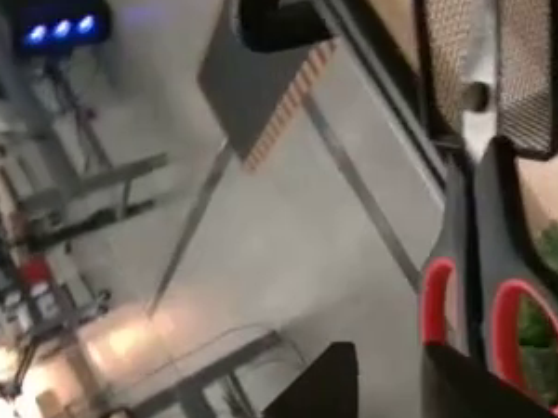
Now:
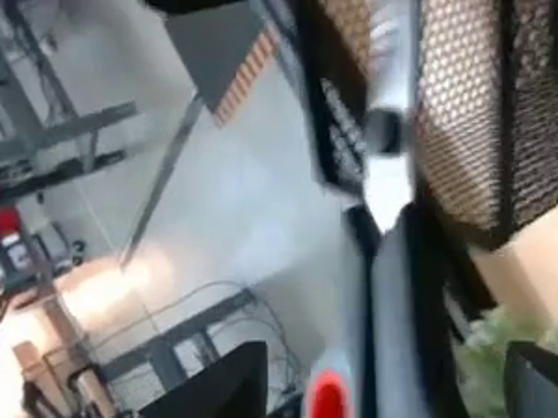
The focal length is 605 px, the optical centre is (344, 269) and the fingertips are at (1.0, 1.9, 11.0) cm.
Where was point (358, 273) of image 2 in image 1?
[460, 191]
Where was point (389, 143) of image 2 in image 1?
[481, 104]
